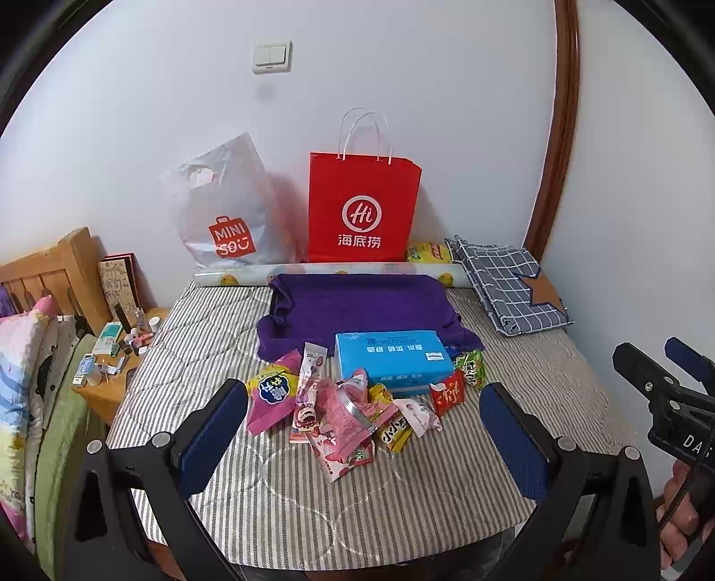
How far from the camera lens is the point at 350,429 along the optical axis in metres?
0.264

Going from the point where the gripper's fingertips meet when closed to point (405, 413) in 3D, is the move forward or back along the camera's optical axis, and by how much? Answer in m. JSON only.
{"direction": "forward", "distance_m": 0.164}

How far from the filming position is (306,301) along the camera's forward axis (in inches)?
21.13

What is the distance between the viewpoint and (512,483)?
25.7 centimetres

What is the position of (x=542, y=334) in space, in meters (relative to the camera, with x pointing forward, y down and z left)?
(0.527, 0.070, -0.407)

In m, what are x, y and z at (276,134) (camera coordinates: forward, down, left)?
(0.527, -0.393, 0.203)

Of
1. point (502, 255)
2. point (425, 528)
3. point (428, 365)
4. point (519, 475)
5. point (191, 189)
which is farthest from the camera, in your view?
point (502, 255)

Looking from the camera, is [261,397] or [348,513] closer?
[348,513]

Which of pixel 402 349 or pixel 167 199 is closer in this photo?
pixel 402 349

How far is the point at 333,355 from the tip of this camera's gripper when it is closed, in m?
0.295

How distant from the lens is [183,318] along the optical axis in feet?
1.495

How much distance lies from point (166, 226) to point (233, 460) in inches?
25.84

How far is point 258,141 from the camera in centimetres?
52.8

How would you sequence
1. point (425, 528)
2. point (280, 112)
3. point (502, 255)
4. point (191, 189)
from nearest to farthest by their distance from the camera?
point (425, 528) → point (191, 189) → point (280, 112) → point (502, 255)

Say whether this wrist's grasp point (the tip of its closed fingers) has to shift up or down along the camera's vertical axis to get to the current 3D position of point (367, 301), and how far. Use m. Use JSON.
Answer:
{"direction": "up", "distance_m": 0.039}

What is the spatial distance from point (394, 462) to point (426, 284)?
39.9 centimetres

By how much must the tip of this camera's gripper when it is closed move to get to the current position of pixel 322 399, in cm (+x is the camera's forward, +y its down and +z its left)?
(17.6, 7.8, 4.8)

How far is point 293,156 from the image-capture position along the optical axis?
567 millimetres

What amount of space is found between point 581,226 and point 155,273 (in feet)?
4.153

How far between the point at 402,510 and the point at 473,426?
157 mm

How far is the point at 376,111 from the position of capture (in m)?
0.528

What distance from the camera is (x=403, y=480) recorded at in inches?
10.53

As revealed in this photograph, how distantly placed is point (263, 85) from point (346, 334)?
580 millimetres

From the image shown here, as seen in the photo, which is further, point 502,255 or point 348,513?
point 502,255

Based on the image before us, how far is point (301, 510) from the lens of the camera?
22.6cm

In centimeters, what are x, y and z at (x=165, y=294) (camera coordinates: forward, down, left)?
(72.0, -2.9, 64.1)

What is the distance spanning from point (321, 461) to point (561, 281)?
0.794 meters
